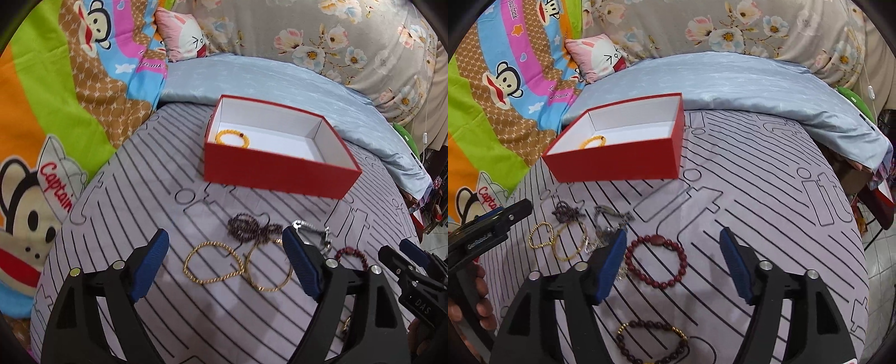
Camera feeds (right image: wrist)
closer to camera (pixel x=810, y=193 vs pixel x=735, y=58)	Pixel x=810, y=193
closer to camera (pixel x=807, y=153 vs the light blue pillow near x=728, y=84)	Pixel x=807, y=153
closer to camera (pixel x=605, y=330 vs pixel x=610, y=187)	Pixel x=605, y=330
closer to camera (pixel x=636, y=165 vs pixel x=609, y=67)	Pixel x=636, y=165
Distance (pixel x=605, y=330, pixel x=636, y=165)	0.202 metres
